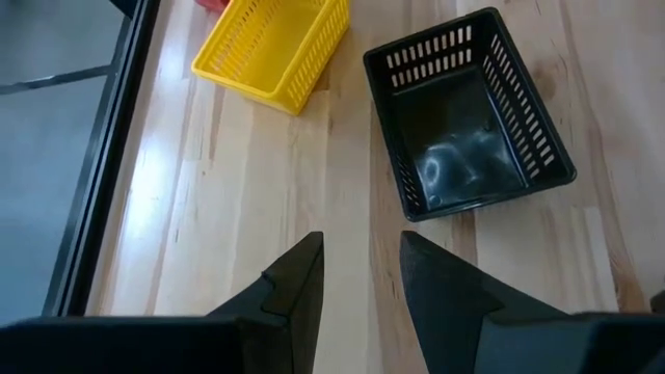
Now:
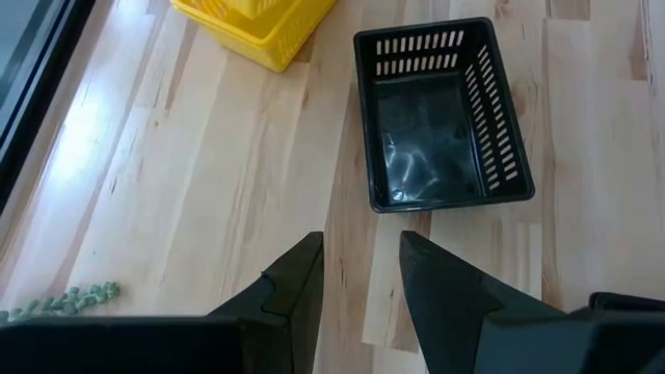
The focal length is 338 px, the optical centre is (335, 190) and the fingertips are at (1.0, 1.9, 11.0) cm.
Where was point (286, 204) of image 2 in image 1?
[328, 228]
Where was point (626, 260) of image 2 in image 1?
out of view
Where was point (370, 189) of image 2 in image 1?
[402, 199]
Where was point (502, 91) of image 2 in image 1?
[521, 77]
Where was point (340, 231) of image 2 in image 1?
[384, 246]
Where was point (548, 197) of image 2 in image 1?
[600, 175]
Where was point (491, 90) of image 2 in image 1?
[511, 78]
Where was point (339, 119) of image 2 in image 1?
[366, 137]
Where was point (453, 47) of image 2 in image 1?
[464, 43]
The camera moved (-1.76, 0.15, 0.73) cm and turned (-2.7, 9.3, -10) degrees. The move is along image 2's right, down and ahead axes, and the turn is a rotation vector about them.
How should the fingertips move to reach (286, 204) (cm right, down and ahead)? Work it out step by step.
Same point in image 1: (328, 228)
Lens distortion: small
With the camera's turn undone = (328, 228) rotated by (2.7, -9.3, 10) degrees = (268, 206)
Parallax in x = 268 - 286 = -18 px
Pixels from centre = 268 - 335 = -67 px
Depth = (focal length * move right - pixels from centre * move ahead) / parallax = (338 * (-1.76) - (-67) * 0.73) / (-18) = (-594.88 - (-48.91)) / (-18) = -545.97 / (-18) = 30.3 cm
Right of the camera = (x - centre x) * depth / focal length = (286 - 335) * 30.3 / 338 = -4.4 cm
Down from the camera = (y - centre y) * depth / focal length = (204 - 190) * 30.3 / 338 = 1.3 cm
Offset = (right, down, depth) - fingertips = (-4.4, 1.3, 30.3) - (1.0, 1.9, 11.0) = (-5.4, -0.6, 19.3) cm
Is that point where the fingertips would close? no
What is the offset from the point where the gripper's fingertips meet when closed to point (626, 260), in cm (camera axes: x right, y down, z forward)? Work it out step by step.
Same point in image 1: out of view, so can't triangulate
Estimated depth: about 26.2 cm
Right of the camera: about 22.9 cm
Down from the camera: about 5.5 cm
Offset = (right, down, depth) - fingertips = (22.9, 5.5, 26.2) - (1.0, 1.9, 11.0) = (21.9, 3.6, 15.2) cm
Is that point where the fingertips would close? no
